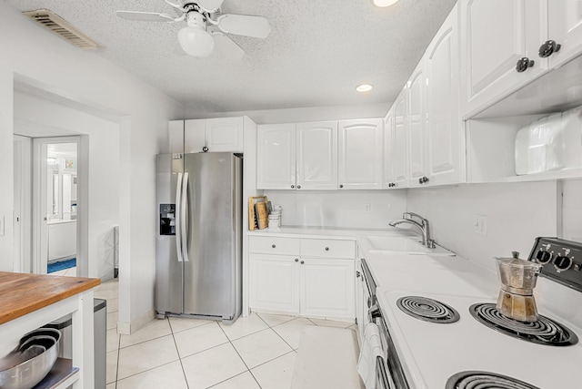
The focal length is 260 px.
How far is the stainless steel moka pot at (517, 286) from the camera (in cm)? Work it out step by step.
Endpoints: (516, 251), (516, 321)
Real span ≈ 22.7 cm
Span in pixels = 321 − 251 = 70 px
Distance = focal length × real span ÷ span in pixels = 260 × 22.7 ÷ 70 = 84.3 cm
